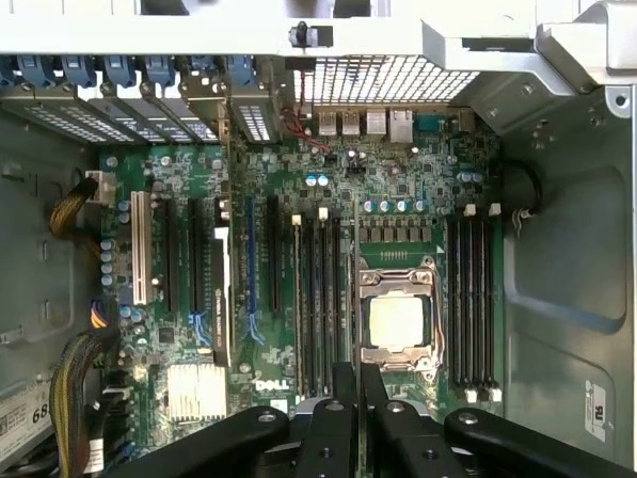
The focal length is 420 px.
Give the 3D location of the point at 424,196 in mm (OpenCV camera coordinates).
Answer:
(86, -34, 340)

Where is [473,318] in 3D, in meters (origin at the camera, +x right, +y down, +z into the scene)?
(0.126, 0.065, 0.340)

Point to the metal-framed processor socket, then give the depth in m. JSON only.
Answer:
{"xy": [398, 320], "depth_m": 0.332}

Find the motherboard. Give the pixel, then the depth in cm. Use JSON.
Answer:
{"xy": [197, 190], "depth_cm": 33.4}

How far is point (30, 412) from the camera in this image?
0.255 m

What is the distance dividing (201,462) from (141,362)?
0.280m

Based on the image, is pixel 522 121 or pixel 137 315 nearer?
pixel 522 121

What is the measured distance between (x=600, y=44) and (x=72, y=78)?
25.8cm

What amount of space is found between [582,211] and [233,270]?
21.1cm

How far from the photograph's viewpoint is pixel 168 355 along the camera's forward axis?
1.089 feet

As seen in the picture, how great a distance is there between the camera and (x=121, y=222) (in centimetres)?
32.4

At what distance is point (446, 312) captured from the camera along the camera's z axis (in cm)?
34.1

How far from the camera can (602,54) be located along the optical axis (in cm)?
19.6

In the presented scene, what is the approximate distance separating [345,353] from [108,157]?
24.2 centimetres

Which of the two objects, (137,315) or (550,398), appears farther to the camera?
(137,315)

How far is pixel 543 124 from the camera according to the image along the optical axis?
0.258 metres

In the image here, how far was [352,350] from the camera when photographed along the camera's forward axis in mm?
334

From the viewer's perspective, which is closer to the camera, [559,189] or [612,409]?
[612,409]

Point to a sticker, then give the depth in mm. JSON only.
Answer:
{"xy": [15, 421], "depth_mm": 243}

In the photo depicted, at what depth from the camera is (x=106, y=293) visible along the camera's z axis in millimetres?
329
